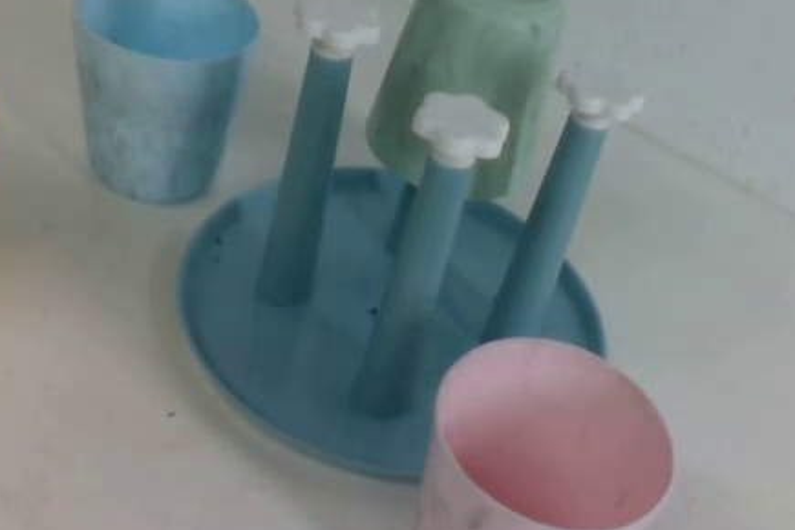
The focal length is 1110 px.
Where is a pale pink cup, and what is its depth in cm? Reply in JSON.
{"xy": [549, 465], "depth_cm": 39.3}
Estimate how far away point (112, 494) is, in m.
0.388
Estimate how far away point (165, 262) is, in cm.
48.2
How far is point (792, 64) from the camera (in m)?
0.602
